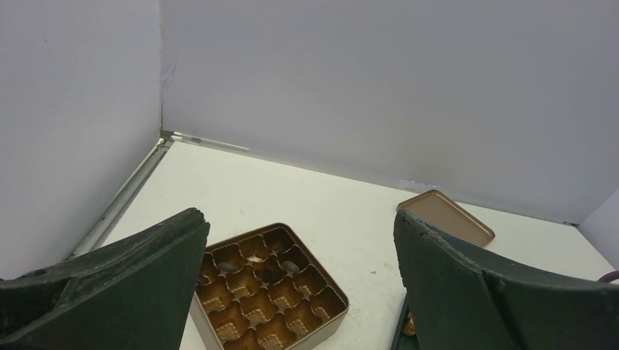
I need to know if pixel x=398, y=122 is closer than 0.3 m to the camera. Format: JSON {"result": false}
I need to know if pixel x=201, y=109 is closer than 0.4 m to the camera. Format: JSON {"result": false}
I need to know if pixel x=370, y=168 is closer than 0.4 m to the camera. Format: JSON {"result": false}
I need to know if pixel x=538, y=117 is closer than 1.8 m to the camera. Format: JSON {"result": true}
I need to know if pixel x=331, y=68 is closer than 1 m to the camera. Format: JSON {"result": true}
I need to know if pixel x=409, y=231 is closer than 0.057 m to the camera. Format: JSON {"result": false}
